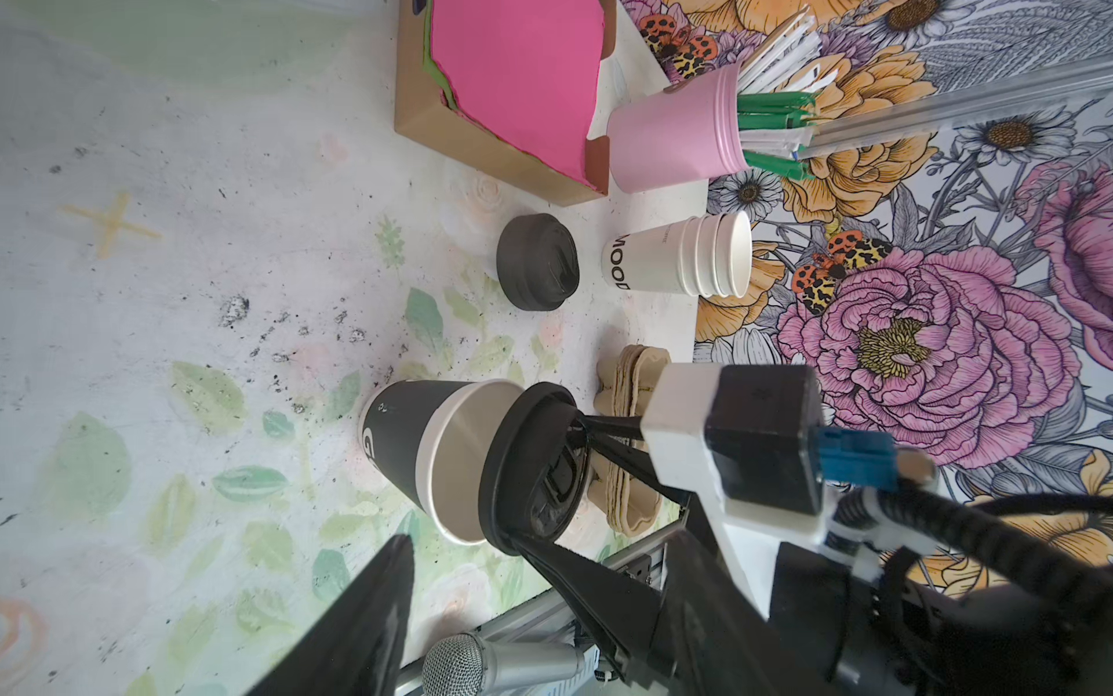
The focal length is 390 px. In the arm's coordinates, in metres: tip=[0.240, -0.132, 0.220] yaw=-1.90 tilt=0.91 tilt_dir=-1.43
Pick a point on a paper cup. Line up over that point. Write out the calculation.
Paper cup: pixel (415, 446)
Spot straight below the gripper: (277, 402)
Error right in the picture ~ 0.039 m
Error up in the picture ~ -0.016 m
Picture right, in the arm's axes = (cos(yaw), sin(yaw)) = (cos(-1.90), sin(-1.90)) = (-0.323, -0.946)
Picture up, in the arm's axes = (-sin(yaw), cos(yaw)) = (0.946, -0.323)
Move = error right * picture right + error up * picture up = 0.039 * (-0.323, -0.946) + (-0.016) * (0.946, -0.323) = (-0.028, -0.032) m
Goal = tip + move = (0.240, -0.132) + (-0.028, -0.032) = (0.212, -0.164) m
Distance to move = sqrt((-0.028)**2 + (-0.032)**2) = 0.043 m
Lined up before the move (within 0.02 m)? 0.043 >= 0.02, so no
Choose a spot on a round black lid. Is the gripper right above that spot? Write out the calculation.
Round black lid: pixel (535, 465)
Spot straight below the gripper: (277, 402)
Error right in the picture ~ 0.070 m
Error up in the picture ~ -0.018 m
Picture right, in the arm's axes = (cos(yaw), sin(yaw)) = (cos(-1.90), sin(-1.90)) = (-0.323, -0.946)
Picture up, in the arm's axes = (-sin(yaw), cos(yaw)) = (0.946, -0.323)
Move = error right * picture right + error up * picture up = 0.070 * (-0.323, -0.946) + (-0.018) * (0.946, -0.323) = (-0.040, -0.060) m
Goal = tip + move = (0.240, -0.132) + (-0.040, -0.060) = (0.200, -0.192) m
Distance to move = sqrt((-0.040)**2 + (-0.060)**2) = 0.072 m
Lined up (within 0.02 m)? 0.072 >= 0.02, so no
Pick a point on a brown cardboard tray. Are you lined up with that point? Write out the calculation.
Brown cardboard tray: pixel (482, 151)
Spot straight below the gripper: (277, 402)
Error right in the picture ~ 0.144 m
Error up in the picture ~ 0.166 m
Picture right, in the arm's axes = (cos(yaw), sin(yaw)) = (cos(-1.90), sin(-1.90)) = (-0.323, -0.946)
Picture up, in the arm's axes = (-sin(yaw), cos(yaw)) = (0.946, -0.323)
Move = error right * picture right + error up * picture up = 0.144 * (-0.323, -0.946) + 0.166 * (0.946, -0.323) = (0.111, -0.190) m
Goal = tip + move = (0.240, -0.132) + (0.111, -0.190) = (0.351, -0.322) m
Distance to move = sqrt(0.111**2 + (-0.190)**2) = 0.220 m
Lined up (within 0.02 m)? 0.220 >= 0.02, so no
